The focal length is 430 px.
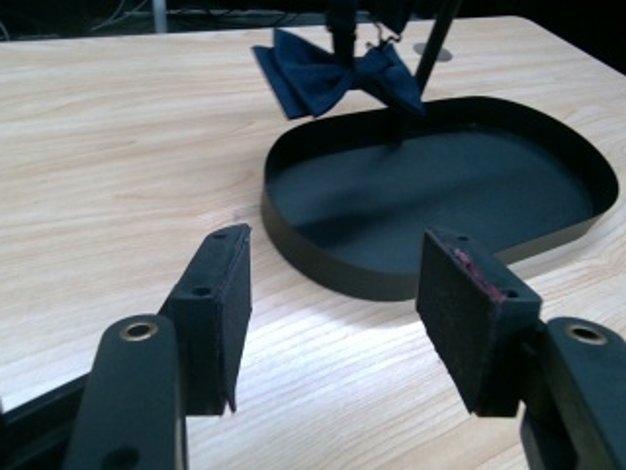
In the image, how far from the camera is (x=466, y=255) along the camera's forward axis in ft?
0.290

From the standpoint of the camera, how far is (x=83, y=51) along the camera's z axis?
0.394m

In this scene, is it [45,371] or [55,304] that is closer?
[45,371]

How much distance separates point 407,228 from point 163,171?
0.596 ft

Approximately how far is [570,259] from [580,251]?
0.052 feet

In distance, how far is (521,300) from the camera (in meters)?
0.073

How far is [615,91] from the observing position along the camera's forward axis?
540mm

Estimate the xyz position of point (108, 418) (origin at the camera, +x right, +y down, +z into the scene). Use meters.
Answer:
(-0.025, 0.023, 0.051)

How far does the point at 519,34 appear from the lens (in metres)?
0.622

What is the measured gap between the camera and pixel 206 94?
381 millimetres

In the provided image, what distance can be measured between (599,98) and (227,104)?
444mm

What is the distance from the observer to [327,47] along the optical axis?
0.486 meters

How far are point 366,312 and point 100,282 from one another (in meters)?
0.156

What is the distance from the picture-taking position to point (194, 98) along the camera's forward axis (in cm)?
37.3

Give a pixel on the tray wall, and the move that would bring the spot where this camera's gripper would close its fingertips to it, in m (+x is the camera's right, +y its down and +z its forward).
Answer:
[341, 281], offset (0.012, 0.020, 0.139)

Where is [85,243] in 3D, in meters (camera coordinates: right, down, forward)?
(-0.139, 0.005, 0.252)

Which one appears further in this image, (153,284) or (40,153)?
(40,153)
